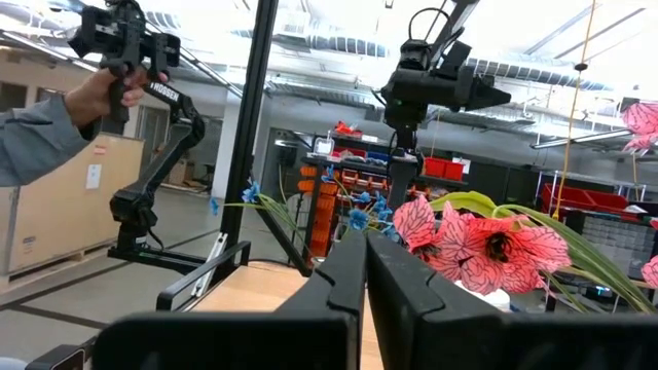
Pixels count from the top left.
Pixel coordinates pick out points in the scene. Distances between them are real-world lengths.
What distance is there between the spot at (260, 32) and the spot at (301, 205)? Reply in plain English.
approx 198 centimeters

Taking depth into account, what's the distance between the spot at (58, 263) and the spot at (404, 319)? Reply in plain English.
I get 340 centimeters.

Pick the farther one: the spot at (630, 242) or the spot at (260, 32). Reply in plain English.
The spot at (630, 242) is deeper.

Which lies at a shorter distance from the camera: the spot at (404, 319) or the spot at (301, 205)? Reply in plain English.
The spot at (404, 319), by the look of it.

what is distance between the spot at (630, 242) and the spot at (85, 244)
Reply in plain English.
About 406 centimeters, straight-line.

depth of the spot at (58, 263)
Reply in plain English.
I'd say 262 centimeters.

